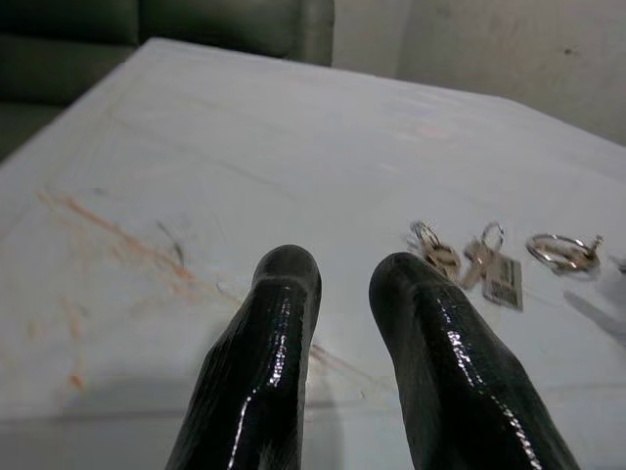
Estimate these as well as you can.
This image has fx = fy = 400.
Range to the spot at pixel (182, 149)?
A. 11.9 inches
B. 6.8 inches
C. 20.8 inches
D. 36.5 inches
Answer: A.
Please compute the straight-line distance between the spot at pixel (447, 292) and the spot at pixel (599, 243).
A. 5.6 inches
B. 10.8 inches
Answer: B.
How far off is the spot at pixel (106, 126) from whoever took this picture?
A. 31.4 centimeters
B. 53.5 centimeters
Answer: A.
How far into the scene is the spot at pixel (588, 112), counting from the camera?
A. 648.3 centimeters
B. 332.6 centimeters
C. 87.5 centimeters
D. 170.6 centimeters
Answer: C.
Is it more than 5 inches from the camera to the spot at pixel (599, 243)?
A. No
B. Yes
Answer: B.
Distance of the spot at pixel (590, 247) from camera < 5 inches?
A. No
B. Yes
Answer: A.
